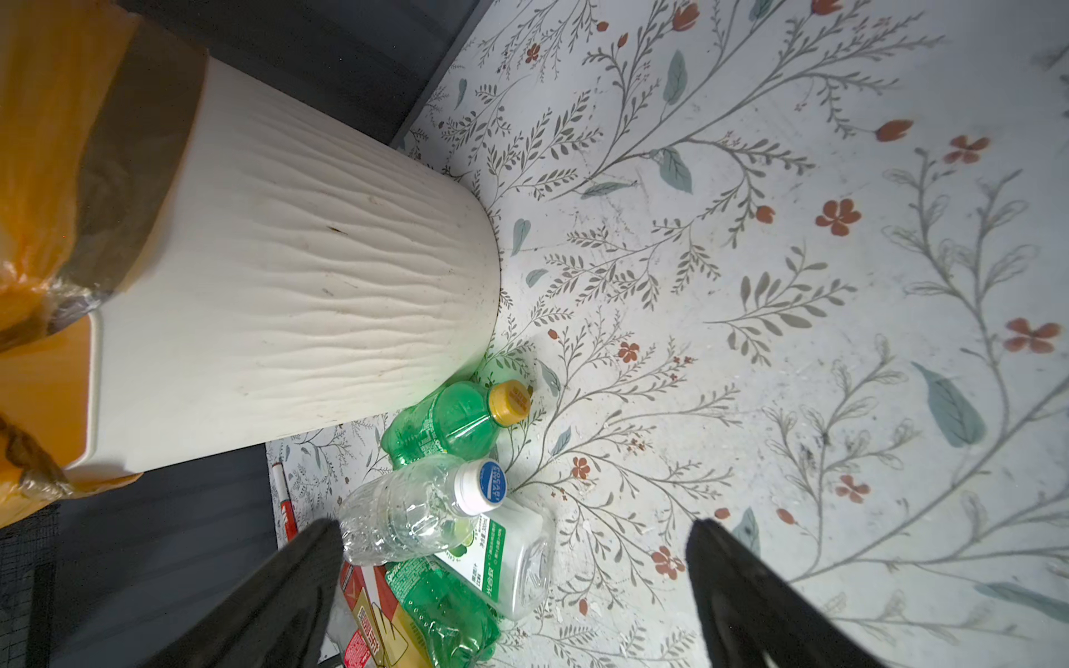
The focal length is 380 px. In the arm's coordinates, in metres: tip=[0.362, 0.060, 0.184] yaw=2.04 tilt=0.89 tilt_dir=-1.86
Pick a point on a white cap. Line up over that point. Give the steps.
White cap: at (480, 485)
Spot straight below the gripper: (704, 436)
Error right in the image ≈ -0.113 m
Error up in the image ≈ -0.031 m
Image right, in the arm's axes = (cos(yaw), sin(yaw)) = (cos(2.04), sin(2.04)) = (-0.452, 0.892)
Image up, in the arm's axes = (-sin(yaw), cos(yaw)) = (-0.892, -0.452)
Move = error right × image right + error up × image up = -0.113 × (-0.452, 0.892) + (-0.031) × (-0.892, -0.452) = (0.079, -0.087) m
Goal = tip + move = (0.362, 0.060) + (0.079, -0.087) = (0.441, -0.027) m
Distance to move = √(0.079² + (-0.087)²) = 0.118 m
Lined up before the move (within 0.02 m)? 0.118 ≥ 0.02, so no
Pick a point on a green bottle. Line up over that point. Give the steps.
Green bottle: at (454, 423)
Spot straight below the gripper: (704, 436)
Error right in the image ≈ -0.168 m
Error up in the image ≈ -0.002 m
Image right, in the arm's axes = (cos(yaw), sin(yaw)) = (cos(2.04), sin(2.04)) = (-0.452, 0.892)
Image up, in the arm's axes = (-sin(yaw), cos(yaw)) = (-0.892, -0.452)
Move = error right × image right + error up × image up = -0.168 × (-0.452, 0.892) + (-0.002) × (-0.892, -0.452) = (0.078, -0.149) m
Goal = tip + move = (0.362, 0.060) + (0.078, -0.149) = (0.440, -0.089) m
Distance to move = √(0.078² + (-0.149)²) = 0.168 m
Lined up before the move (within 0.02 m)? 0.168 ≥ 0.02, so no
